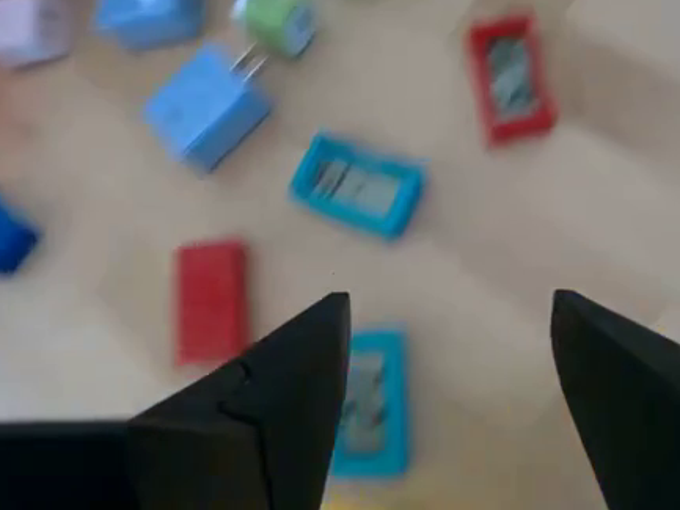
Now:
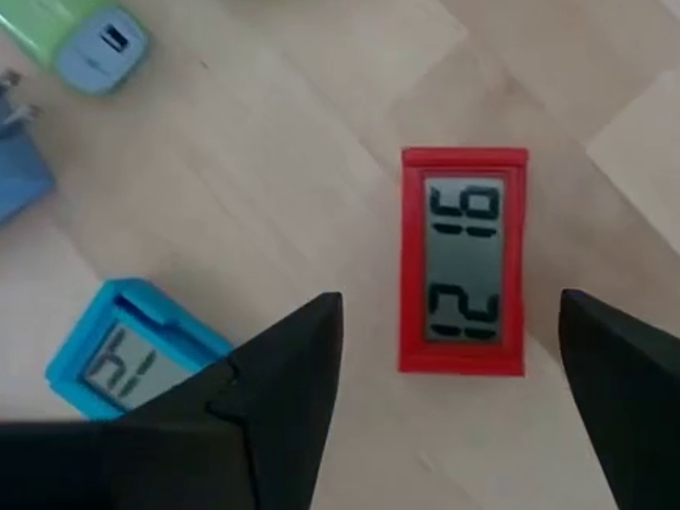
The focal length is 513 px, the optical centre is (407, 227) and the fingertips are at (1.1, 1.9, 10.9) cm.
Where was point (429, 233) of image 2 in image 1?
[489, 63]
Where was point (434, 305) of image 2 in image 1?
[497, 99]
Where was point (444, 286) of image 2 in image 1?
[501, 89]
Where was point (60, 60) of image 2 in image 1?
[284, 29]
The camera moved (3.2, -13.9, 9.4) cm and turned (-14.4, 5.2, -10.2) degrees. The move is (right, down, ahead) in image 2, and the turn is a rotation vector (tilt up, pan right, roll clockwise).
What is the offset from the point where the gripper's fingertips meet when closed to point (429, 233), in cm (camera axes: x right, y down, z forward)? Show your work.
In image 1: (489, 63)
Lens distortion: small
Corrected for the turn = (489, 63) rotated by (14.4, -5.2, 10.2) degrees = (491, -75)
Parallax in y = -75 - 233 = -308 px
Pixels from centre = -75 - 227 = -302 px
Depth = (focal length · move down - pixels from centre · move ahead) / parallax = (513 · (-13.9) - (-302) · 9.4) / (-308) = (-7130.7 - (-2838.8)) / (-308) = -4291.9 / (-308) = 13.9 cm
Right of the camera = (x - centre x) · depth / focal length = (429 - 407) · 13.9 / 513 = 0.6 cm
Down from the camera = (y - centre y) · depth / focal length = (233 - 227) · 13.9 / 513 = 0.2 cm
From the fingertips = (right, down, depth) - fingertips = (0.6, 0.2, 13.9) - (1.1, 1.9, 10.9) = (-0.5, -1.7, 3.0) cm
Would closing now pinch that exact spot? no
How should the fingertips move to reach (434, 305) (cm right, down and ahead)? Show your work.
In image 1: (497, 99)
Lens distortion: small
Corrected for the turn = (497, 99) rotated by (14.4, -5.2, 10.2) degrees = (491, -31)
Parallax in y = -31 - 305 = -336 px
Pixels from centre = -31 - 227 = -258 px
Depth = (focal length · move down - pixels from centre · move ahead) / parallax = (513 · (-13.9) - (-258) · 9.4) / (-336) = (-7130.7 - (-2425.2)) / (-336) = -4705.5 / (-336) = 14.0 cm
Right of the camera = (x - centre x) · depth / focal length = (434 - 407) · 14.0 / 513 = 0.7 cm
Down from the camera = (y - centre y) · depth / focal length = (305 - 227) · 14.0 / 513 = 2.1 cm
From the fingertips = (right, down, depth) - fingertips = (0.7, 2.1, 14.0) - (1.1, 1.9, 10.9) = (-0.4, 0.2, 3.1) cm
Would closing now pinch that exact spot? no
